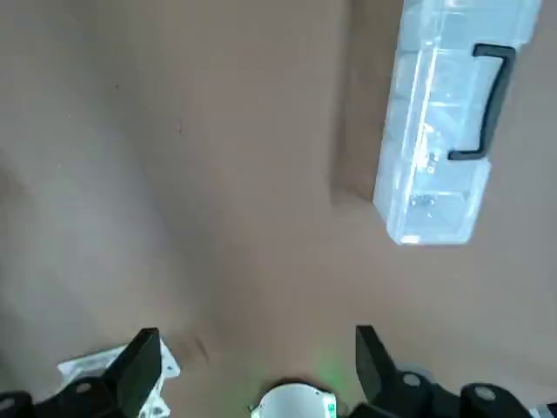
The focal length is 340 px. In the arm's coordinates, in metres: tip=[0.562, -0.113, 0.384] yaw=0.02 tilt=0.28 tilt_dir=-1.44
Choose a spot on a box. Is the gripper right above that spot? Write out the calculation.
Box: pixel (445, 130)
Where the gripper would land: (265, 149)
Gap right in the image ≈ 0.220 m
Gap up in the image ≈ 0.041 m
Image right, in the arm's axes = (cos(yaw), sin(yaw)) = (cos(0.02), sin(0.02)) = (1.000, 0.020)
Image up, in the arm's axes = (-sin(yaw), cos(yaw)) = (-0.020, 1.000)
Move = gap right · image right + gap up · image up = 0.220 · (1.000, 0.020) + 0.041 · (-0.020, 1.000) = (0.219, 0.045) m
Target = tip + move = (0.562, -0.113) + (0.219, 0.045) = (0.781, -0.068) m
Distance to move = √(0.219² + 0.045²) = 0.224 m
Lined up (within 0.02 m)? 0.224 ≥ 0.02, so no
